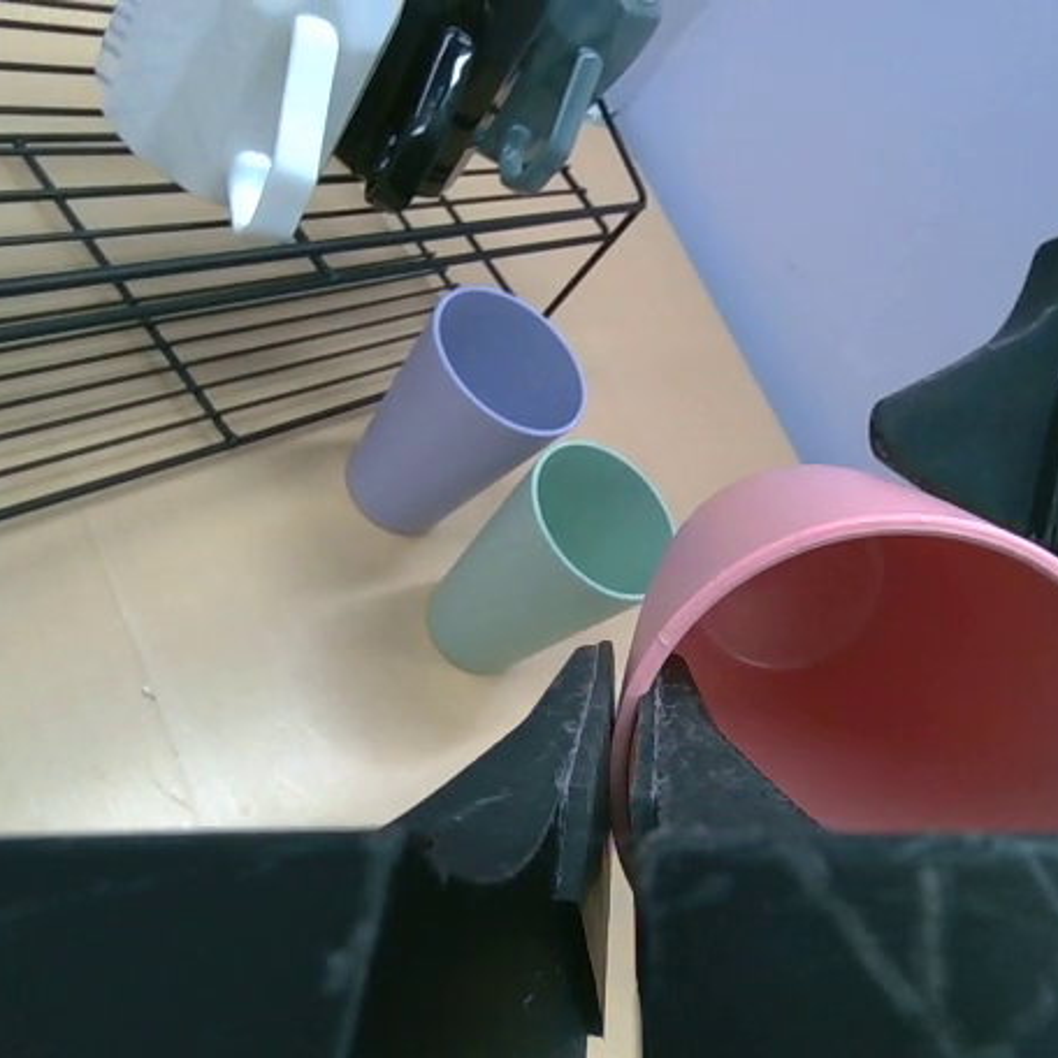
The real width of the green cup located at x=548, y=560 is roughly 74 mm.
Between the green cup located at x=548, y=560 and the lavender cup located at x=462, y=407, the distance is 81 mm.
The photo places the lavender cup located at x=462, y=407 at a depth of 414 mm.
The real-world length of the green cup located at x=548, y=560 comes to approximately 140 mm.
